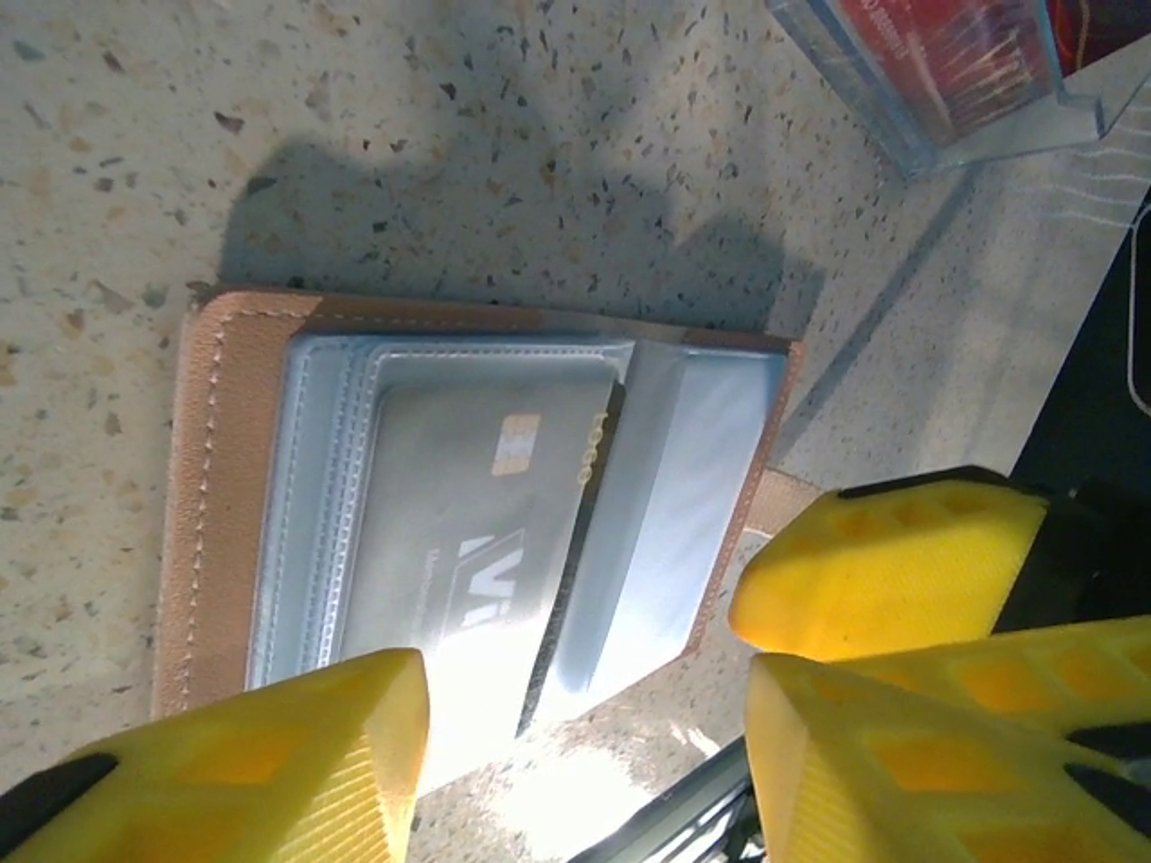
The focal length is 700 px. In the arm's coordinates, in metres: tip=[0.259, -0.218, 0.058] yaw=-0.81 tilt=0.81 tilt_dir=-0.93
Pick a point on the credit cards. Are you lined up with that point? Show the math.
Credit cards: pixel (477, 522)
Spot straight below the gripper: (423, 556)
Offset right in the image ≈ 0.011 m
Offset up in the image ≈ 0.000 m
Image right, in the arm's axes = (cos(yaw), sin(yaw)) = (cos(-0.81), sin(-0.81)) = (0.689, -0.724)
Image up, in the arm's axes = (-sin(yaw), cos(yaw)) = (0.724, 0.689)
Move = offset right × image right + offset up × image up = 0.011 × (0.689, -0.724) + 0.000 × (0.724, 0.689) = (0.008, -0.008) m
Target = tip + move = (0.259, -0.218) + (0.008, -0.008) = (0.267, -0.226) m
Length of the move = √(0.008² + (-0.008)²) = 0.011 m
Lined up (within 0.02 m)? 0.011 < 0.02, so yes
